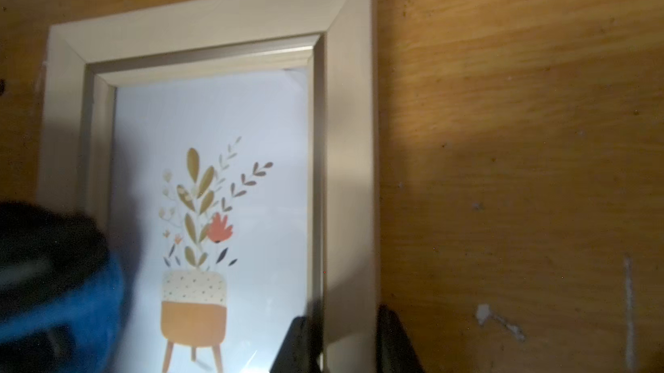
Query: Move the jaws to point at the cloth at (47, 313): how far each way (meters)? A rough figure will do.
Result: Left: 0.09 m, then up: 0.02 m.
